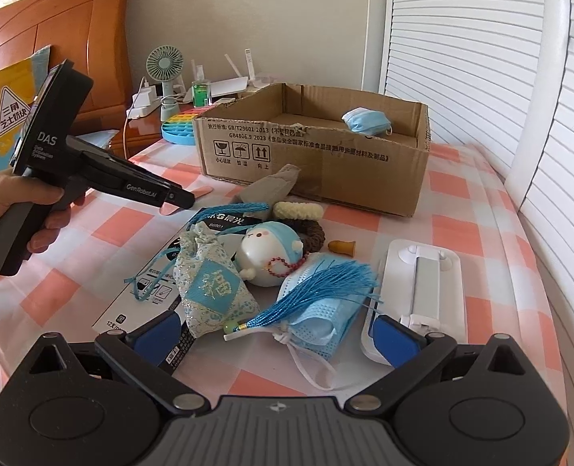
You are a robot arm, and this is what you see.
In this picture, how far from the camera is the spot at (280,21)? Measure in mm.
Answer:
832 mm
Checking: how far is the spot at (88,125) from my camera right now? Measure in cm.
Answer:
77.3 cm
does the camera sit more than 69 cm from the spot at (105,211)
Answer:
no
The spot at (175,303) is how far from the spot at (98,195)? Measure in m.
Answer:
0.252 m
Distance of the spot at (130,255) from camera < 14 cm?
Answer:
no
